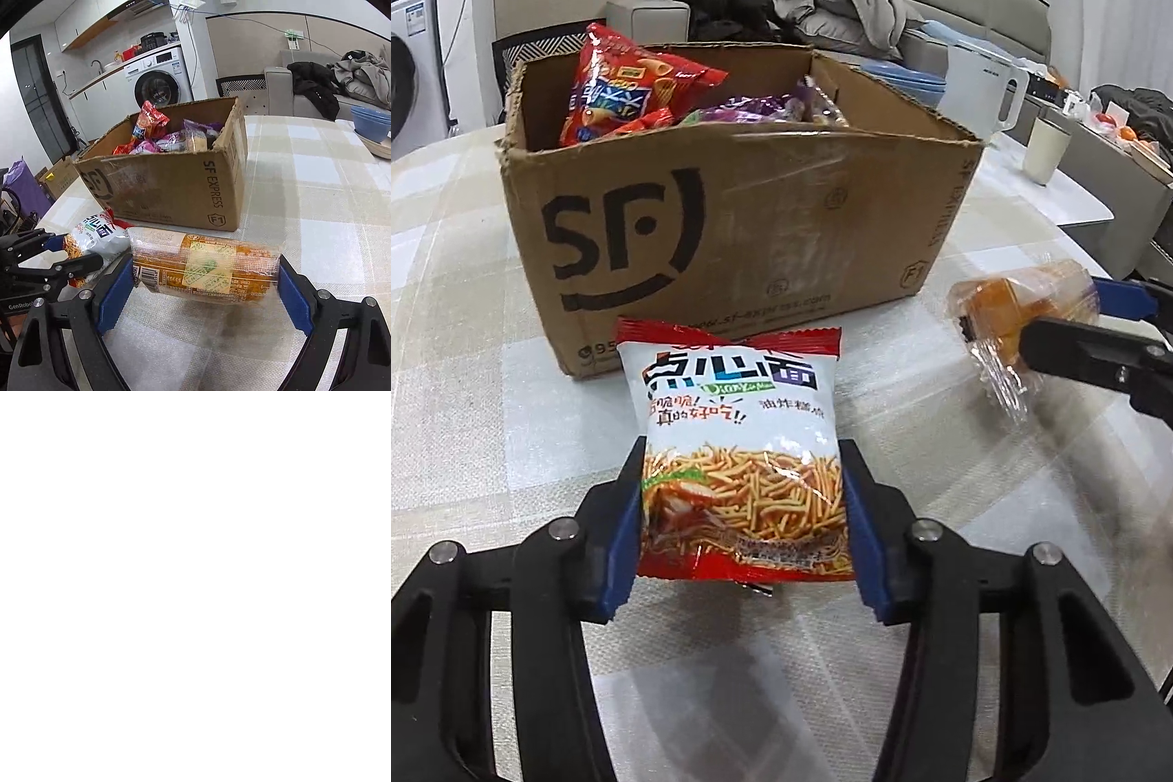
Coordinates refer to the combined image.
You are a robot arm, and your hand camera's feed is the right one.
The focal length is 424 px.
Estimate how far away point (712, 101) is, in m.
0.282
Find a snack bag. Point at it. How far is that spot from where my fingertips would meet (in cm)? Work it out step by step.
Where the fingertips would meet: at (740, 452), depth ≈ 13.1 cm
Snack bag: at (741, 458), depth ≈ 10.3 cm
Ahead = object depth − fingertip depth = 10.3 − 13.1 = -2.8 cm
Right of the fingertips ≈ 0.0 cm
Down from the fingertips ≈ -0.6 cm
Straight-line distance = √(ahead² + right² + down²) = √((-2.8)² + 0.0² + (-0.6)²) = 2.9 cm
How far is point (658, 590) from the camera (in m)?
0.131
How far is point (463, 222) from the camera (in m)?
0.280
